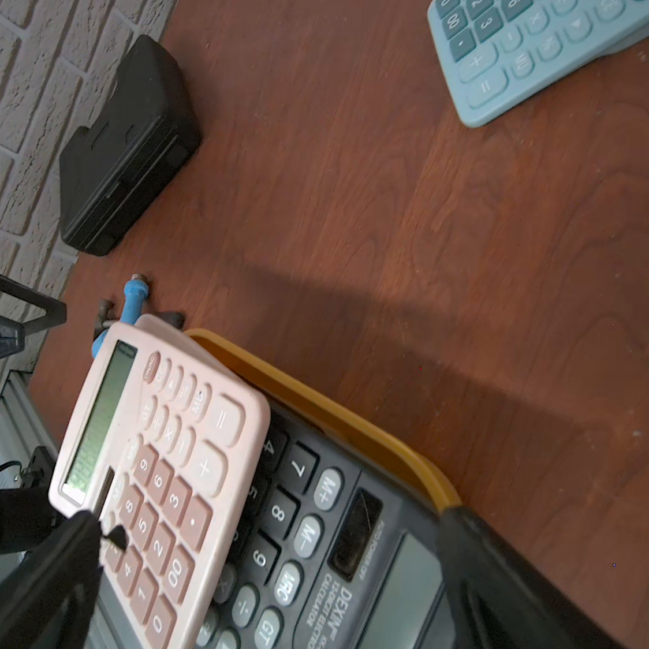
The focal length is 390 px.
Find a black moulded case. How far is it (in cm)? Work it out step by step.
Position in the image: (125, 157)
Opposite edges: (67, 242), (180, 72)
Span in pixels = √((180 - 67)² + (242 - 72)²) = 204 px
Actual span ≈ 25.4 cm
Depth = focal length × actual span / span in pixels = 390 × 25.4 / 204 = 48.6 cm
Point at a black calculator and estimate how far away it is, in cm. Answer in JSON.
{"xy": [329, 590], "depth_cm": 15.9}
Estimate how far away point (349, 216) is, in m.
0.310
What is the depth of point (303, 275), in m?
0.325
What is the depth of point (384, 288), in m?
0.276
